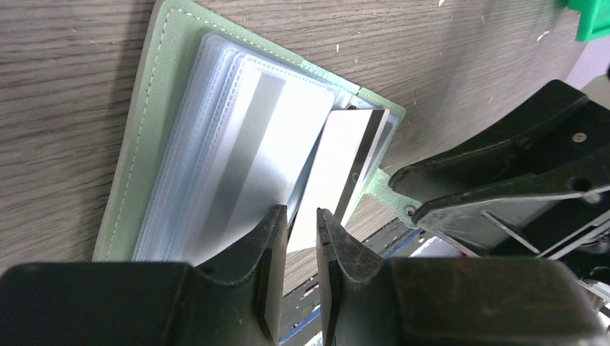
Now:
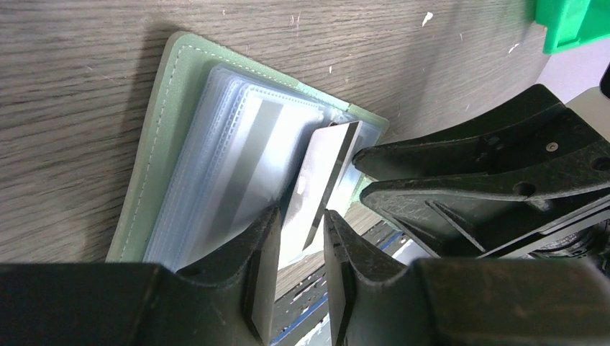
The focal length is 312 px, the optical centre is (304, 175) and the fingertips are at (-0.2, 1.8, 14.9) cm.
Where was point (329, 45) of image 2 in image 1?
[336, 20]
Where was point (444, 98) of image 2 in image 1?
[465, 87]
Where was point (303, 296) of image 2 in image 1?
[315, 292]
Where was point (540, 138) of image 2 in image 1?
[564, 130]
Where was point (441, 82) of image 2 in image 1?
[461, 69]
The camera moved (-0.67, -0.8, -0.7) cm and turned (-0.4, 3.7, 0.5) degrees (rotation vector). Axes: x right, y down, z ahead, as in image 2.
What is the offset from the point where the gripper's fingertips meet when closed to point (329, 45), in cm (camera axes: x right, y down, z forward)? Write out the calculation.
Same point in image 1: (336, 20)
Lens distortion: small
Corrected for the turn = (336, 20) rotated by (0.4, -3.7, -0.5) degrees = (314, 18)
Shift in y = 18 - 45 = -27 px
Pixels from centre = 18 - 175 = -157 px
Depth = (focal length * move down - pixels from centre * move ahead) / shift = (312 * (-0.8) - (-157) * (-0.7)) / (-27) = (-249.6 - 109.9) / (-27) = -359.5 / (-27) = 13.3 cm
Right of the camera = (x - centre x) * depth / focal length = (329 - 304) * 13.3 / 312 = 1.1 cm
Down from the camera = (y - centre y) * depth / focal length = (45 - 175) * 13.3 / 312 = -5.5 cm
From the fingertips = (right, down, depth) - fingertips = (1.1, -5.5, 13.3) - (-0.2, 1.8, 14.9) = (1.3, -7.3, -1.6) cm
Would closing now pinch that exact spot? no
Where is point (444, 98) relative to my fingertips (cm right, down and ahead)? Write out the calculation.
Same point in image 1: (465, 87)
Lens distortion: small
Corrected for the turn = (465, 87) rotated by (0.4, -3.7, -0.5) degrees = (440, 86)
Shift in y = 86 - 98 = -12 px
Pixels from centre = 86 - 175 = -89 px
Depth = (focal length * move down - pixels from centre * move ahead) / shift = (312 * (-0.8) - (-89) * (-0.7)) / (-12) = (-249.6 - 62.3) / (-12) = -311.9 / (-12) = 26.0 cm
Right of the camera = (x - centre x) * depth / focal length = (444 - 304) * 26.0 / 312 = 11.7 cm
Down from the camera = (y - centre y) * depth / focal length = (98 - 175) * 26.0 / 312 = -6.4 cm
From the fingertips = (right, down, depth) - fingertips = (11.7, -6.4, 26.0) - (-0.2, 1.8, 14.9) = (11.9, -8.2, 11.1) cm
Would closing now pinch that exact spot? no
